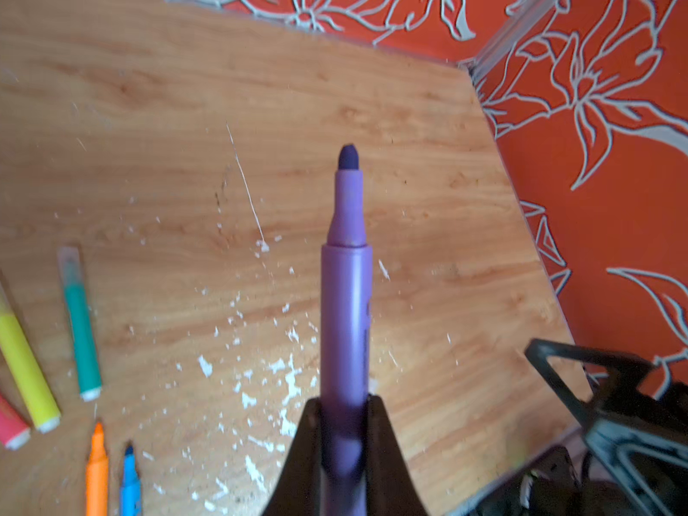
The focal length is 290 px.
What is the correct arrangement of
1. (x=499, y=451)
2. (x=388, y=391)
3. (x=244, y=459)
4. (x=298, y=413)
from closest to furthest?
(x=244, y=459)
(x=298, y=413)
(x=388, y=391)
(x=499, y=451)

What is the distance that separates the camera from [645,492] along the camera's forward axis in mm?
138

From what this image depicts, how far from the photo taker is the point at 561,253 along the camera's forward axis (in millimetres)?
639

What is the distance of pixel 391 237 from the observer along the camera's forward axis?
1.484 feet

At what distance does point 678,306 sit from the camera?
0.499m

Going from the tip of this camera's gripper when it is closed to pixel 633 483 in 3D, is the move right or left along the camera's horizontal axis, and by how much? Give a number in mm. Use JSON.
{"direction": "right", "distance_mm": 135}

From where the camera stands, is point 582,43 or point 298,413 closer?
point 298,413

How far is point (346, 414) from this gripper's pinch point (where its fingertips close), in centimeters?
1.5

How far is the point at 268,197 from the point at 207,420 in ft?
0.817

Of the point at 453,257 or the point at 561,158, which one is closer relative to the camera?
the point at 453,257

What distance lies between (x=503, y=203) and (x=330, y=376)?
2.054 ft

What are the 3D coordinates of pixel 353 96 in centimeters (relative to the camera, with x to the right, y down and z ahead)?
(1.6, -26.7, 50.5)

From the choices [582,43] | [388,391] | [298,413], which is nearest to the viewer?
[298,413]

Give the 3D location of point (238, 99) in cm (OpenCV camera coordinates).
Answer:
(-15.2, -21.4, 40.7)

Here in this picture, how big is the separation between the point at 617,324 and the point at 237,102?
0.774 meters

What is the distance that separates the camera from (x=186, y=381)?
29.4 centimetres

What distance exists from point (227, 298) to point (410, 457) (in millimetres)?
289

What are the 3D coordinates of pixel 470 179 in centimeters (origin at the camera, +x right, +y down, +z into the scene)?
(25.1, -14.6, 57.6)

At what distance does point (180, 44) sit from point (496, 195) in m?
0.597

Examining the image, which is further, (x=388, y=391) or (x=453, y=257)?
(x=453, y=257)

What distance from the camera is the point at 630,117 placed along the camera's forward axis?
0.510 meters

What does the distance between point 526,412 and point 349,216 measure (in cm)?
53.6

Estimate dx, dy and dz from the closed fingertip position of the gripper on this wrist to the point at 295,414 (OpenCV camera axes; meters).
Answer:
(-0.052, 0.115, 0.233)

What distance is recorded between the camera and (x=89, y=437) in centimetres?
25.5

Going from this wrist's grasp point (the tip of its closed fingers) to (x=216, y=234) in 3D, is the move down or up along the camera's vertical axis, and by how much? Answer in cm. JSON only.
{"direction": "up", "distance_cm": 7.5}

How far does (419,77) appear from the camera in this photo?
59.9 centimetres

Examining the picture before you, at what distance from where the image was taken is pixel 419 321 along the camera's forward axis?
43.2 cm
